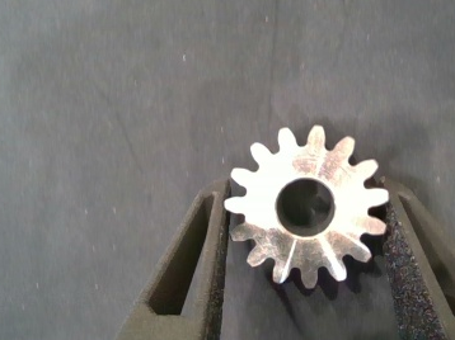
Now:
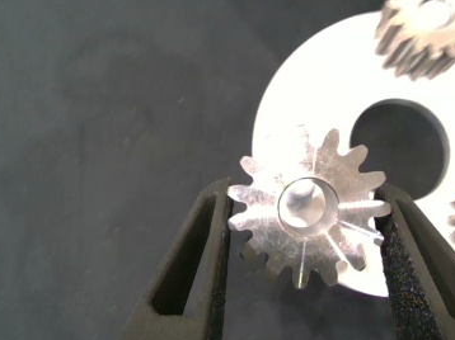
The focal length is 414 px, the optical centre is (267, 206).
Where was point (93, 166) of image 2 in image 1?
[293, 31]
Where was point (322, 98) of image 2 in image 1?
out of view
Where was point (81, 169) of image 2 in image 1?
[275, 34]
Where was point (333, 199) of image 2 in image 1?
moved
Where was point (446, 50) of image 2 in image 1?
out of view
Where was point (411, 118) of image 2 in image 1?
out of view
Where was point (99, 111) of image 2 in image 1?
out of view
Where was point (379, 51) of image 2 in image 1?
out of view
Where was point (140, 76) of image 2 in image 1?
out of view
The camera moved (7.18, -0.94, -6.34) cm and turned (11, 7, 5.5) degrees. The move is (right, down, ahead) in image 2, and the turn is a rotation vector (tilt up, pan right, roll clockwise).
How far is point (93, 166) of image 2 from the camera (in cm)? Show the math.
In image 1: (293, 31)
Lens distortion: small
Without the rotation = (293, 31) rotated by (-11, -7, -5.5) degrees = (230, 119)
Disparity in x = 230 - 93 = 137 px
Pixels from centre = 230 - 267 = -37 px
Depth = (focal length * move right - pixels from centre * move ahead) / disparity = (414 * 7.18 - (-37) * (-6.34)) / 137 = (2972.52 - 234.58) / 137 = 2737.94 / 137 = 20.0 cm
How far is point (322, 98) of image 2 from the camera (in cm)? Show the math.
In image 1: out of view, so can't triangulate
Depth ≈ 19.9 cm
